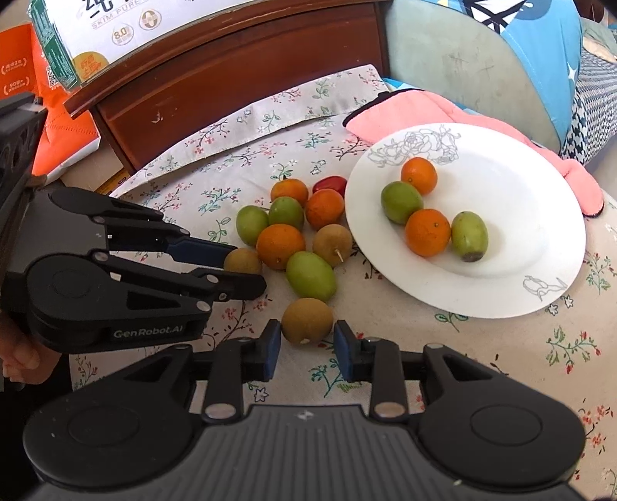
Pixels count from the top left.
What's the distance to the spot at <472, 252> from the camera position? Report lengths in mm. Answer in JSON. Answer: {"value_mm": 155}
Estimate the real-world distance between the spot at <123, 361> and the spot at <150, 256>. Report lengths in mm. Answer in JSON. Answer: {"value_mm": 107}
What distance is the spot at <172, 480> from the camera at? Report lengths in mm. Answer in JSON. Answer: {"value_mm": 34}
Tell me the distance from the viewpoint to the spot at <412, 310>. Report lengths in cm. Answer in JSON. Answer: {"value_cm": 16.6}
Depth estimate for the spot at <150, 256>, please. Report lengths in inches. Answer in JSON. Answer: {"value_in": 9.9}
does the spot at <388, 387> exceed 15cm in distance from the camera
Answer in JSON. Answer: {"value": false}
